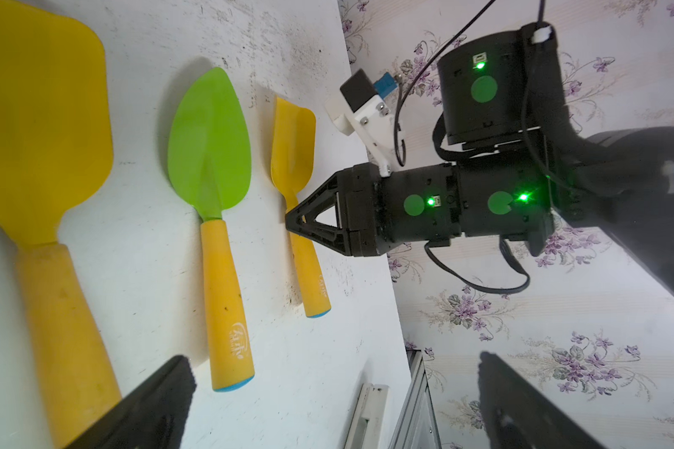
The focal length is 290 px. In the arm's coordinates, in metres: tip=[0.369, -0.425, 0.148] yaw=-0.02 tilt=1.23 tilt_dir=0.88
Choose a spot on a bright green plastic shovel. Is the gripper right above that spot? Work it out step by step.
Bright green plastic shovel: pixel (208, 148)
Where the gripper would land: (127, 350)
Error right in the picture ≈ 0.019 m
Error up in the picture ≈ 0.127 m
Picture right, in the arm's axes = (cos(yaw), sin(yaw)) = (cos(-0.02), sin(-0.02)) = (1.000, -0.020)
Picture up, in the arm's axes = (-sin(yaw), cos(yaw)) = (0.020, 1.000)
Move = error right × picture right + error up × picture up = 0.019 × (1.000, -0.020) + 0.127 × (0.020, 1.000) = (0.022, 0.127) m
Target = tip + move = (0.369, -0.425) + (0.022, 0.127) = (0.391, -0.298) m
Distance to move = √(0.022² + 0.127²) = 0.129 m
Lined up (within 0.02 m)? 0.129 ≥ 0.02, so no
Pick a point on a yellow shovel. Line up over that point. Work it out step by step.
Yellow shovel: pixel (295, 121)
Where the gripper would land: (127, 350)
Error right in the picture ≈ 0.102 m
Error up in the picture ≈ 0.198 m
Picture right, in the arm's axes = (cos(yaw), sin(yaw)) = (cos(-0.02), sin(-0.02)) = (1.000, -0.020)
Picture up, in the arm's axes = (-sin(yaw), cos(yaw)) = (0.020, 1.000)
Move = error right × picture right + error up × picture up = 0.102 × (1.000, -0.020) + 0.198 × (0.020, 1.000) = (0.106, 0.196) m
Target = tip + move = (0.369, -0.425) + (0.106, 0.196) = (0.475, -0.229) m
Distance to move = √(0.106² + 0.196²) = 0.223 m
Lined up before the move (within 0.02 m)? 0.223 ≥ 0.02, so no
